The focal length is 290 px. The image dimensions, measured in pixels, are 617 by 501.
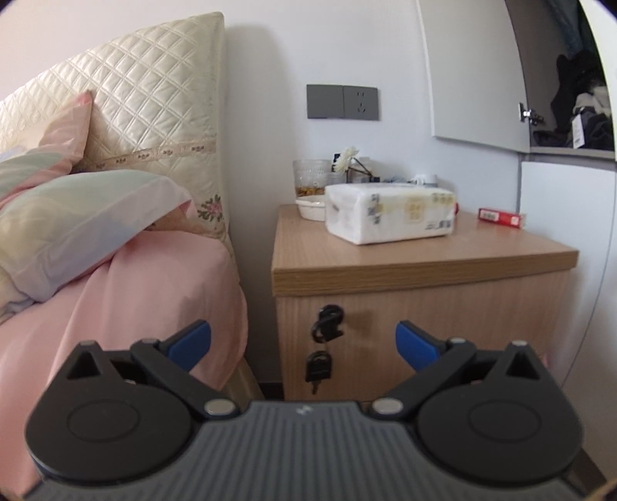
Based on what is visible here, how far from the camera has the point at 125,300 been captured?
22.5cm

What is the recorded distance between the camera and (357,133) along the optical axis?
0.618 meters

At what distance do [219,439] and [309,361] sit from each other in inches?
7.66

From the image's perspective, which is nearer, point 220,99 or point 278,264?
point 278,264

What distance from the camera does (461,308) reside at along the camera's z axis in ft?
0.856

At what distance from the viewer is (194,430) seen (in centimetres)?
5.1

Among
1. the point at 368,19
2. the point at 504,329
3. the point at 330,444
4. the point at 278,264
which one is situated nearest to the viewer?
the point at 330,444

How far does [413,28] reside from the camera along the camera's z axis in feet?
1.744

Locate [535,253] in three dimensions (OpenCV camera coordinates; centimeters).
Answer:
(25.6, -0.4, 24.5)

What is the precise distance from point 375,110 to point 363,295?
0.535 meters

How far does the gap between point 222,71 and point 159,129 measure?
0.195 metres

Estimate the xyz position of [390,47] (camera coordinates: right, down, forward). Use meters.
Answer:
(0.211, -0.523, 0.552)

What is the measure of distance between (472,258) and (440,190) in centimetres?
10.0

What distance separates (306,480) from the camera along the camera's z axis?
3.9cm

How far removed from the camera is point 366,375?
10.84 inches

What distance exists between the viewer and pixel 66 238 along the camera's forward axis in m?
0.213

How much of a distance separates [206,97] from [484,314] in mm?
583

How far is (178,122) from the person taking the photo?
0.458 m

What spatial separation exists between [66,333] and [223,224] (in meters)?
0.433

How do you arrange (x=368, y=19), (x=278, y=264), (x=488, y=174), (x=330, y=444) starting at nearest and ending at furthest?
(x=330, y=444) → (x=278, y=264) → (x=368, y=19) → (x=488, y=174)

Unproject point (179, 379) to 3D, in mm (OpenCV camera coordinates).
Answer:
(-36, 35, 69)

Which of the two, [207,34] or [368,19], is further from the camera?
[368,19]

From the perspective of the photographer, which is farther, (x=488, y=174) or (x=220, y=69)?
(x=488, y=174)
